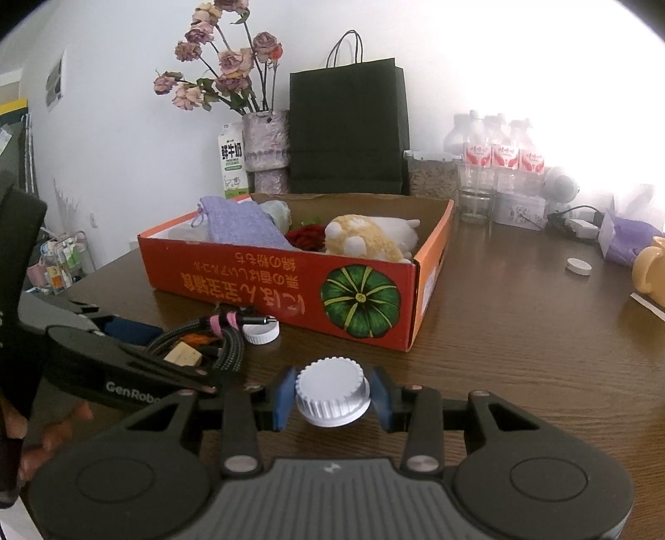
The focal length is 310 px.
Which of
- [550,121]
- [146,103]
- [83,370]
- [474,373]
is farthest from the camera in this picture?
[146,103]

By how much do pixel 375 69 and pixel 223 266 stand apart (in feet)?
1.710

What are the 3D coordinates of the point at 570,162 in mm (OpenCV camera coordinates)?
(543, -313, 498)

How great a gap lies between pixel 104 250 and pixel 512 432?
1897mm

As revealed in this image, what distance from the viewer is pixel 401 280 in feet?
0.643

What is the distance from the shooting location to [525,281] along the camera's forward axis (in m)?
0.315

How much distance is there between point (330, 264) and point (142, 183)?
4.018 feet

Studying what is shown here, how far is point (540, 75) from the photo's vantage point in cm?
42.9

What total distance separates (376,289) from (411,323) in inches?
1.36

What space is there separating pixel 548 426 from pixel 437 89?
732 millimetres

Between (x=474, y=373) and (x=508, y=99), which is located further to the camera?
(x=508, y=99)

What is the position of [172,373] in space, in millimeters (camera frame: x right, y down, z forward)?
(-77, 35, 131)

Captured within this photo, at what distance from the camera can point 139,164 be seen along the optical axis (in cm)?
99.5

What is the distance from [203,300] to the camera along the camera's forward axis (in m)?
0.309

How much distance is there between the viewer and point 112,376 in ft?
0.335

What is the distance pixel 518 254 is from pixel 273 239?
34.2 centimetres

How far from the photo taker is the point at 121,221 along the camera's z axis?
3.932 feet

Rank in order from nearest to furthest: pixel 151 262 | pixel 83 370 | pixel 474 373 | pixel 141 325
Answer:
pixel 83 370 < pixel 474 373 < pixel 141 325 < pixel 151 262

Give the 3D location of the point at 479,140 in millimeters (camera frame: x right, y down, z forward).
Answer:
(316, -345, 551)

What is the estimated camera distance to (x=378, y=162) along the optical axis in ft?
1.926

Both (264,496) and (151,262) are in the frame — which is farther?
(151,262)

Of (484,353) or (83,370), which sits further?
(484,353)

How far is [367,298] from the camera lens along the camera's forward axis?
0.704 ft
